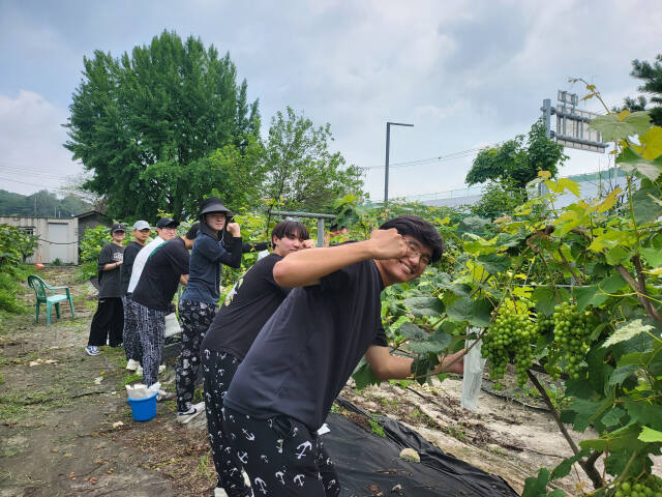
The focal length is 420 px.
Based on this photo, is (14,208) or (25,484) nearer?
(25,484)

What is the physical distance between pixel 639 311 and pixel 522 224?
1.51 ft

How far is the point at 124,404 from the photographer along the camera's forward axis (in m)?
4.86

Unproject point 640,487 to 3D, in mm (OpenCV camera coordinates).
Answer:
(777, 598, 1048)

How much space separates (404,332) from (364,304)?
0.22 meters

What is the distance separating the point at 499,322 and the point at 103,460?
360cm

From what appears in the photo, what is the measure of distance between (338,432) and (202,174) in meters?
23.0

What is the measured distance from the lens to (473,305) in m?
1.60

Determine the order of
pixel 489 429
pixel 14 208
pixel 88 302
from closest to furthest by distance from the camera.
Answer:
pixel 489 429
pixel 88 302
pixel 14 208

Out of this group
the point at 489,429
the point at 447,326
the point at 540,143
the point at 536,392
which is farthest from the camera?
the point at 540,143

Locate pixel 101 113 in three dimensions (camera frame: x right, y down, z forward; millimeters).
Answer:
(-14157, -8341, 25828)

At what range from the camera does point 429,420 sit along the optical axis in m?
4.09

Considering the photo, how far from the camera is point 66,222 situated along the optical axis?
107 feet

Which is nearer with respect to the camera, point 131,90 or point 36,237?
point 36,237

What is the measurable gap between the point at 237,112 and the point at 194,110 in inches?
139

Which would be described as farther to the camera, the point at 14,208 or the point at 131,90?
the point at 14,208

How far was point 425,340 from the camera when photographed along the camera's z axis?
64.4 inches

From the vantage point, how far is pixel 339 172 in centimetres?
2198

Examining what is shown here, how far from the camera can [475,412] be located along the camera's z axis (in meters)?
4.39

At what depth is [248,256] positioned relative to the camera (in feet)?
20.0

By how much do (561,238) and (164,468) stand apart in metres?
3.40

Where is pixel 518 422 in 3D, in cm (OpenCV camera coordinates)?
(189, 176, 421)

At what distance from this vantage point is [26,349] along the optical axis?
731cm
